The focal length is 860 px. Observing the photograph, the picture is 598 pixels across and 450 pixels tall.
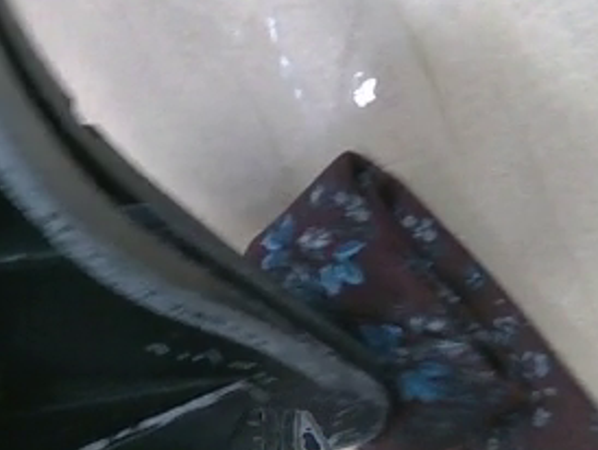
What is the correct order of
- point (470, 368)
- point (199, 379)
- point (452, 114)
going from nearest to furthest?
point (199, 379)
point (470, 368)
point (452, 114)

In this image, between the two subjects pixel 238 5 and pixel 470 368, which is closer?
pixel 470 368

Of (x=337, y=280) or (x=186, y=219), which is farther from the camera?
(x=337, y=280)

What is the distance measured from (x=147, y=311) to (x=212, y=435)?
0.031m

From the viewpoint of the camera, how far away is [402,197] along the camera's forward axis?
0.201 m

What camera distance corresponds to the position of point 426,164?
0.668ft

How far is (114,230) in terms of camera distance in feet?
0.381

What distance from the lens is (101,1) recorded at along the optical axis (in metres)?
0.249

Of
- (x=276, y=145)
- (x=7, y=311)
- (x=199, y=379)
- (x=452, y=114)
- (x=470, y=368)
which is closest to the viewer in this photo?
(x=7, y=311)

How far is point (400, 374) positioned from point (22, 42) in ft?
0.312

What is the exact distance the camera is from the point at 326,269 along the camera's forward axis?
0.598 ft

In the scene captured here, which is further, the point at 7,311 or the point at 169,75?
the point at 169,75

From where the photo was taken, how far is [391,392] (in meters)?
0.172

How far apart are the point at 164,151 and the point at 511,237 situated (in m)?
0.100

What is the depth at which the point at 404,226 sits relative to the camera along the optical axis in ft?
0.638

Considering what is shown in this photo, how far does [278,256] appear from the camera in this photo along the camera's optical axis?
0.190m

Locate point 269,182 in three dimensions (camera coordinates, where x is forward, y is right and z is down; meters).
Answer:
(0.225, -0.008, -0.010)

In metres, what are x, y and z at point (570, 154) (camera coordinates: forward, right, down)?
(0.188, 0.058, -0.015)

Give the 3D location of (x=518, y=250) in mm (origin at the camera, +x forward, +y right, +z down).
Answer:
(194, 49, 6)

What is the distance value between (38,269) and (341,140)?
110 mm

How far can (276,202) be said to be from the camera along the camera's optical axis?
0.224m

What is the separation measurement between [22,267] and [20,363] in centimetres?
1.8

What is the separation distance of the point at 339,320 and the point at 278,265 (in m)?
0.019
